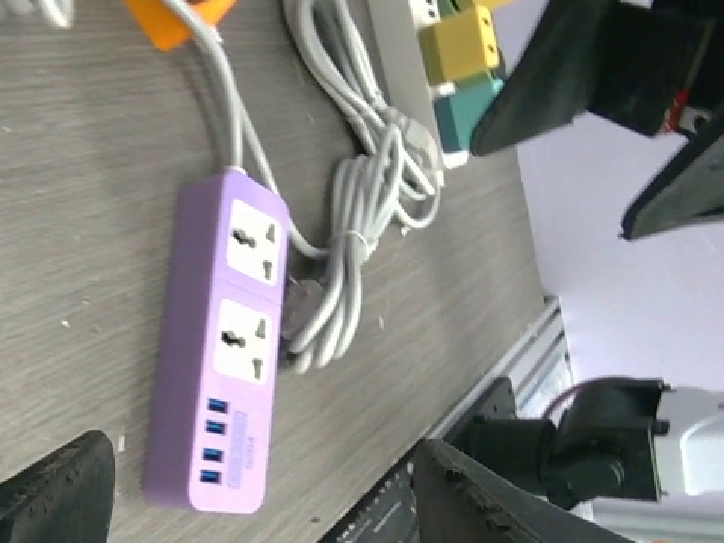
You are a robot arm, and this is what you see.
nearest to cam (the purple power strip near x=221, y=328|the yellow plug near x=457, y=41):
the purple power strip
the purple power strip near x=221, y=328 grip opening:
5 centimetres
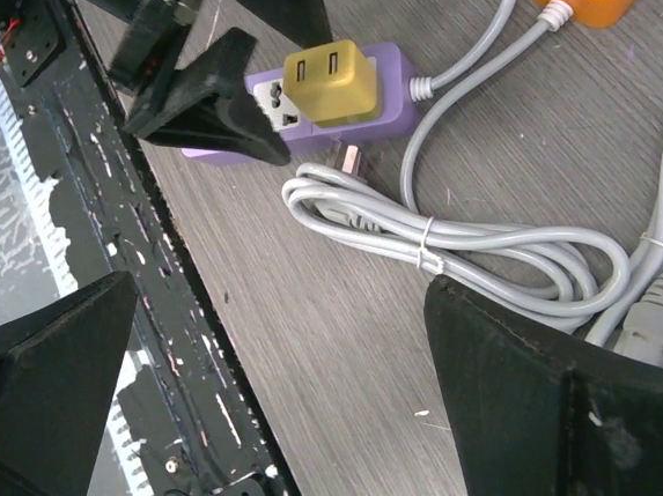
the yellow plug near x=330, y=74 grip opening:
5 centimetres
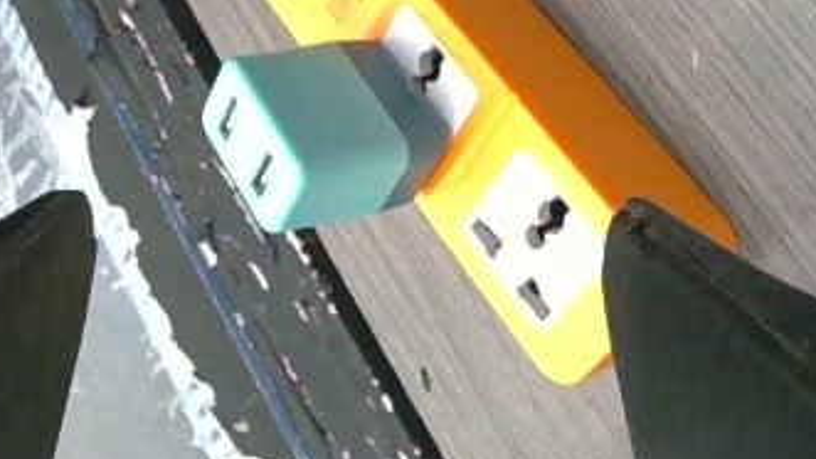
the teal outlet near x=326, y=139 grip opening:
5 centimetres
